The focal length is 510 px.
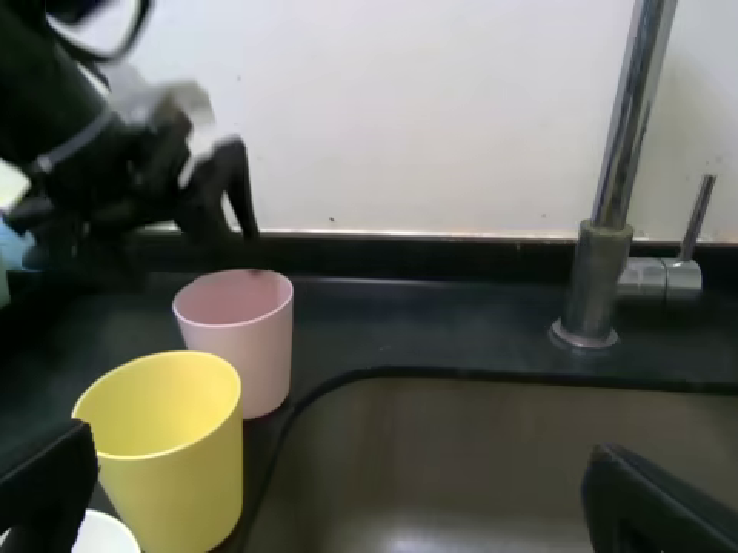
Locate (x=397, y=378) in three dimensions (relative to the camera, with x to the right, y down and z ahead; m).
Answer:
(0.020, 0.076, 0.374)

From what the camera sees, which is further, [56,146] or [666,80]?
[666,80]

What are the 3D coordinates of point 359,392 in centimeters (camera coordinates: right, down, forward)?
(-0.8, 8.5, 36.8)

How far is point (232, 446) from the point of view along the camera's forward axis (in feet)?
0.76

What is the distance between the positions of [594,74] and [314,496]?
40.1 centimetres

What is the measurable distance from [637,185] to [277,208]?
1.102 ft

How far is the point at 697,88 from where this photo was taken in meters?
0.43

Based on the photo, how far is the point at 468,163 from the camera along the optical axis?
0.47 m

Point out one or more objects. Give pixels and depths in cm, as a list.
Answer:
- faucet [618,169]: 35.4 cm
- pink cup [237,346]: 30.0 cm

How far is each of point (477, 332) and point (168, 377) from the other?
246mm

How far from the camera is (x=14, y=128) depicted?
0.720 ft

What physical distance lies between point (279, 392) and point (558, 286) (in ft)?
0.94

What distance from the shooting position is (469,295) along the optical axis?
466 mm

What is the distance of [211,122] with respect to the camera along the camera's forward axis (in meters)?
0.47

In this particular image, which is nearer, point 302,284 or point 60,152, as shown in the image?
point 60,152

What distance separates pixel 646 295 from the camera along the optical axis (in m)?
0.38

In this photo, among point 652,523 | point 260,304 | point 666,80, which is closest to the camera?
point 652,523

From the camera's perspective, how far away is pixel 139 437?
0.26 meters
